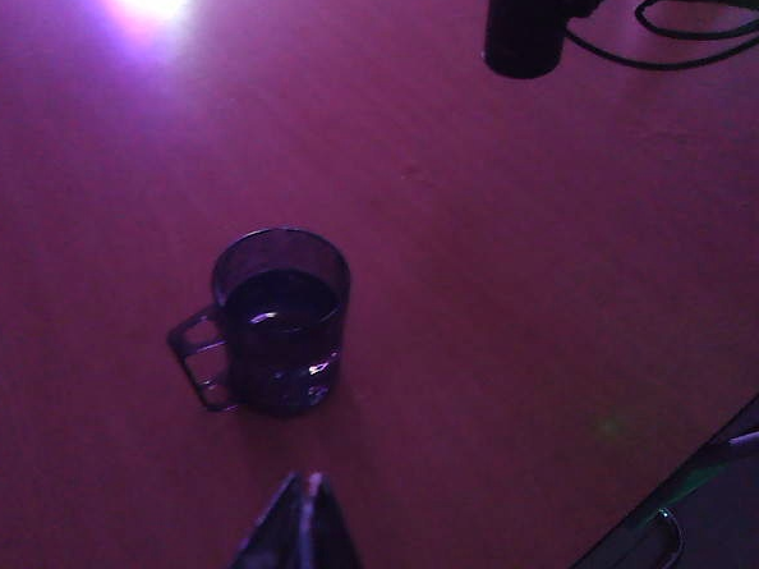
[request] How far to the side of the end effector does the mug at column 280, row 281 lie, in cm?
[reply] left 3.5 centimetres
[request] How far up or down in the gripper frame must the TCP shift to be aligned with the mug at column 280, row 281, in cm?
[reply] up 0.8 centimetres
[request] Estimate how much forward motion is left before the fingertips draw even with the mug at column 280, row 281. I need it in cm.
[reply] 14.7 centimetres
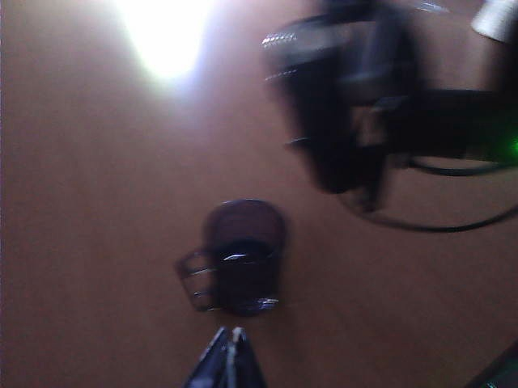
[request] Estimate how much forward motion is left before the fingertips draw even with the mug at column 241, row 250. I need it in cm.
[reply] 13.1 centimetres
